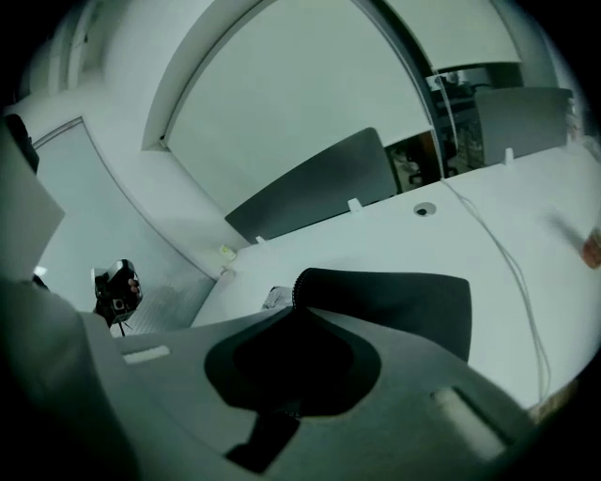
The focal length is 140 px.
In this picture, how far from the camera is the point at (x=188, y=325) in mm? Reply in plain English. The point at (x=188, y=325) is at a depth of 639 mm.
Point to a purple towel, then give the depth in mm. I don't see any purple towel in this image.
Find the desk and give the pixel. (x=405, y=236)
